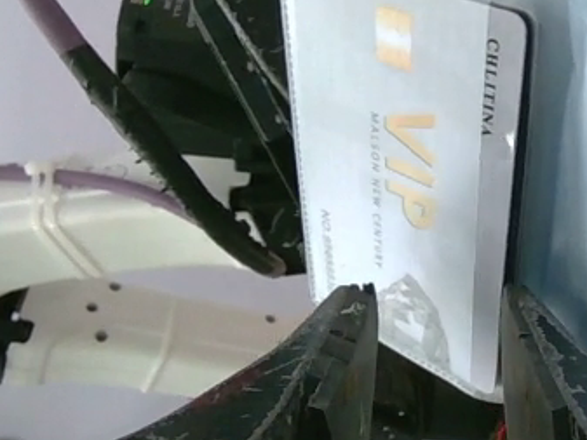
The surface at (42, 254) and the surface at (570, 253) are 33.1 cm apart.
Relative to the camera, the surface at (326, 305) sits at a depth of 12.9 cm.
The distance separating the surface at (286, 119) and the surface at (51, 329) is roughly 29.3 cm.
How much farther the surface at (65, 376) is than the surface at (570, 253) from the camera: 37.2 cm.
